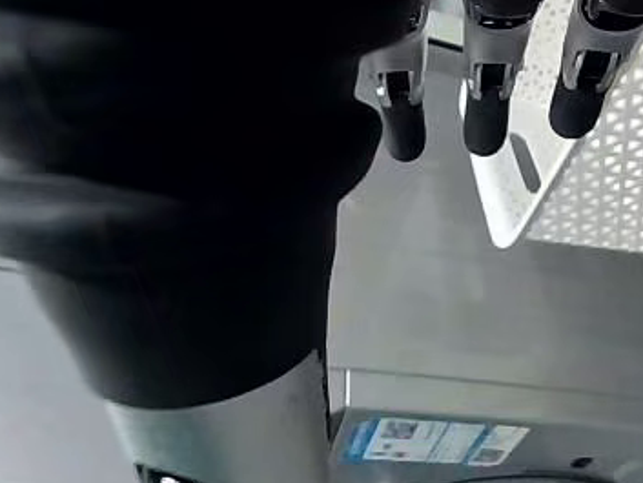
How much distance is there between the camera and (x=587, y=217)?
36.7cm

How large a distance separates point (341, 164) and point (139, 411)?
4.2 cm

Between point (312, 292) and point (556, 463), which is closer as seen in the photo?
point (312, 292)

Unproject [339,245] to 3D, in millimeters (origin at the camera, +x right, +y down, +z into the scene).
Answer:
(19, 3, 517)

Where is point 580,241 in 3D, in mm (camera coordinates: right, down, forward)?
(192, -1, 382)

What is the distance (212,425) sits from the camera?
0.245 feet

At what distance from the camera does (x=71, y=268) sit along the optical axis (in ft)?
0.201

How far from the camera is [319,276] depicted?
0.253 feet

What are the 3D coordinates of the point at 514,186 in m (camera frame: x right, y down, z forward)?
(0.180, -0.052, 0.490)

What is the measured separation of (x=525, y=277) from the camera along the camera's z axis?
20.61 inches

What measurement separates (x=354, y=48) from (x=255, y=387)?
0.146 feet

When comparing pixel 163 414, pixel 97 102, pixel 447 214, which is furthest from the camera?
pixel 447 214

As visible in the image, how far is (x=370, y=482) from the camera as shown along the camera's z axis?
0.448 metres

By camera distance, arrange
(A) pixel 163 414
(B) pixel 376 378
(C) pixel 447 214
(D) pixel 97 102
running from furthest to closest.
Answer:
(C) pixel 447 214 > (B) pixel 376 378 > (A) pixel 163 414 > (D) pixel 97 102

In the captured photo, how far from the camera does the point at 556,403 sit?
0.428 metres

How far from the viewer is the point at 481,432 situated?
1.352ft

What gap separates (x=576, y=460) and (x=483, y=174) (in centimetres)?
27.6

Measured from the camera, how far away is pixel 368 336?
45.1cm

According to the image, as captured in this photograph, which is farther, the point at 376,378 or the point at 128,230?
the point at 376,378

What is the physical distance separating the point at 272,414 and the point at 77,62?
0.164 feet

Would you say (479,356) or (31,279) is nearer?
(31,279)
